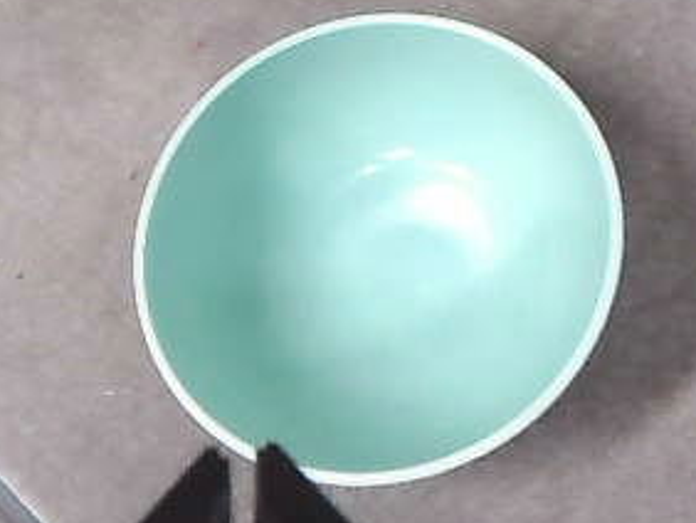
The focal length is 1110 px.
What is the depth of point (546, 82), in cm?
27.0
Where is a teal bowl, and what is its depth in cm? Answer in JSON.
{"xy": [378, 233], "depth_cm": 32.6}
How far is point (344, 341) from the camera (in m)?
0.314
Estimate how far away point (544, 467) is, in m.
0.293
